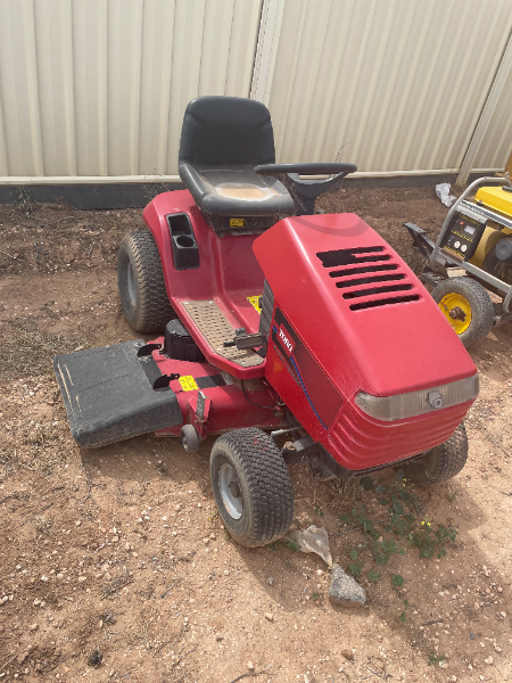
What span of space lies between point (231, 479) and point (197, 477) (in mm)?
339

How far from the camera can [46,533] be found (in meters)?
2.35

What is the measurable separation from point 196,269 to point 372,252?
1.25 meters

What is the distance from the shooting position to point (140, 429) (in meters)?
2.67

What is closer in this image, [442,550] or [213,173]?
[442,550]

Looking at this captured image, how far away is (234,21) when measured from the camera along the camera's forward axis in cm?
462

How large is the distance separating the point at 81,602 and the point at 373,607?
1.21m

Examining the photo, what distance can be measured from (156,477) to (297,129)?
162 inches

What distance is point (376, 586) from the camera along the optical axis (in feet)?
7.90

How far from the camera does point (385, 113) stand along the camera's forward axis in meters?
6.00

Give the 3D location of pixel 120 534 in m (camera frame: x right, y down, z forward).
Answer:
(-0.60, 0.86, 2.41)

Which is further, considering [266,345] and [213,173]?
[213,173]

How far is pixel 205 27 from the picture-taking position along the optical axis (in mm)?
4543

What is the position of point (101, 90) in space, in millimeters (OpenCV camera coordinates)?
(-1256, -2044, 4414)

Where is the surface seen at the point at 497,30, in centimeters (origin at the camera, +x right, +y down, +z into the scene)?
(277, -357, 622)

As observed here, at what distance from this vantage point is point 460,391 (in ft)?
6.93

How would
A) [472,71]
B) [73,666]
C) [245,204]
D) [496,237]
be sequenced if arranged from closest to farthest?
1. [73,666]
2. [245,204]
3. [496,237]
4. [472,71]

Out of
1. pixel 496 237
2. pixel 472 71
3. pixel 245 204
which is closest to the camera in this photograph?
pixel 245 204

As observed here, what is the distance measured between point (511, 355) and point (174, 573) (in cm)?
334

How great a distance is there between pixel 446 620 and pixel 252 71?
4591mm

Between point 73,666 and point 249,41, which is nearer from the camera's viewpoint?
point 73,666

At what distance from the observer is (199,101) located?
3.26 meters

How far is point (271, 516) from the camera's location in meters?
2.20
